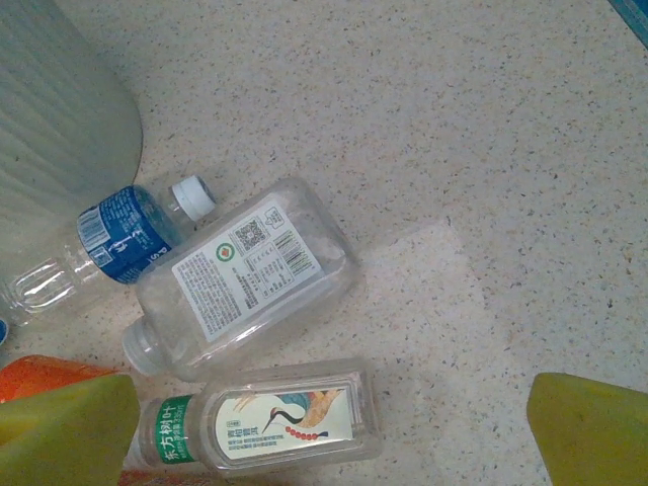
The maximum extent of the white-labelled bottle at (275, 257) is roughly 6.3 inches.
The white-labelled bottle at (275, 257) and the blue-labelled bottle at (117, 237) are 4.3 inches apart.
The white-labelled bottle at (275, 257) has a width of 3.4 inches.
